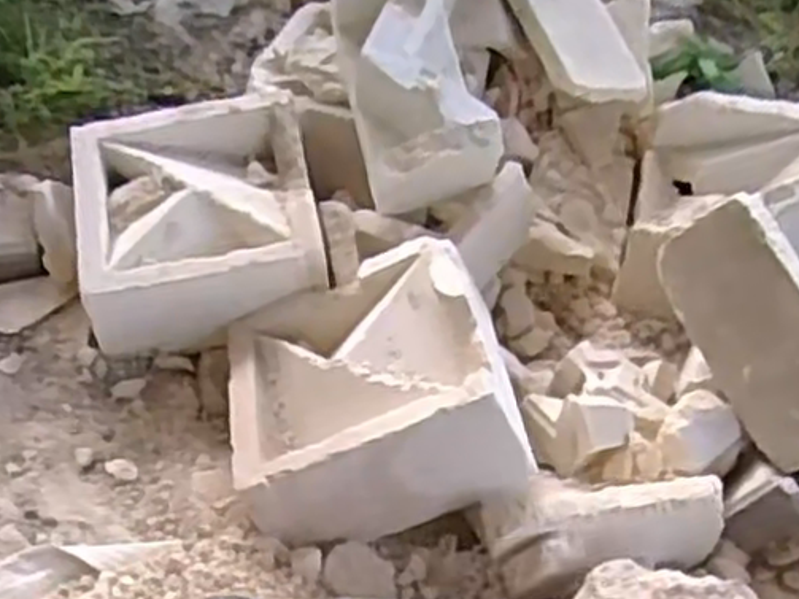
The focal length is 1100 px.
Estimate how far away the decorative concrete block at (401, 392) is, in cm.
85.0
